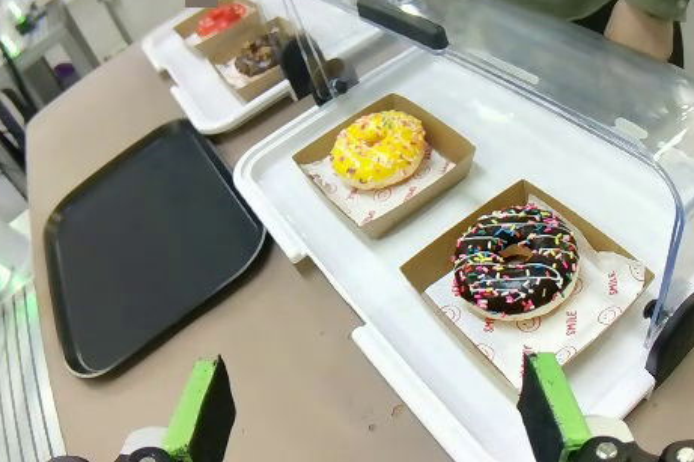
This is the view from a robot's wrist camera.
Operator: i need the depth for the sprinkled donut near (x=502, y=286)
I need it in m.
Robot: About 0.369 meters.
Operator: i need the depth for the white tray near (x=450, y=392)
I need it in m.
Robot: About 0.364 meters.
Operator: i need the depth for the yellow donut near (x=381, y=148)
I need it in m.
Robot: About 0.505 meters.
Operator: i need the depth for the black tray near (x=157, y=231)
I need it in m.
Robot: About 0.569 meters.
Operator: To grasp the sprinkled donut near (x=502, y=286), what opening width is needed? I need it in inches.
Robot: About 3.5 inches.
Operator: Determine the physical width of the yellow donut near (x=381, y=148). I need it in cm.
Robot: About 9.2 centimeters.
